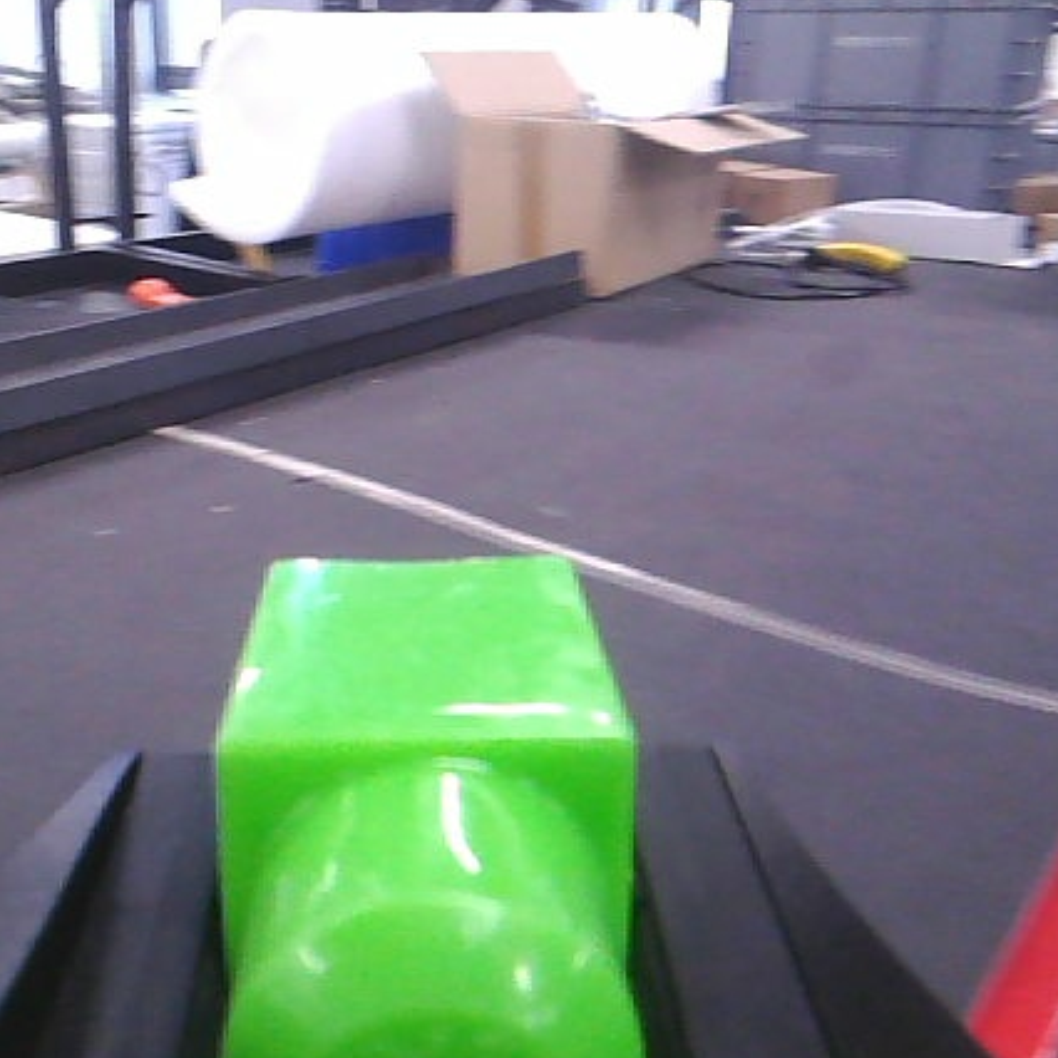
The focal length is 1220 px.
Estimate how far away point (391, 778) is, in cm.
9.4
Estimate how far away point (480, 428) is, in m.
1.25
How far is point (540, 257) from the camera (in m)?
1.72
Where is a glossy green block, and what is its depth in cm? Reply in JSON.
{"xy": [428, 746], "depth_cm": 9.5}
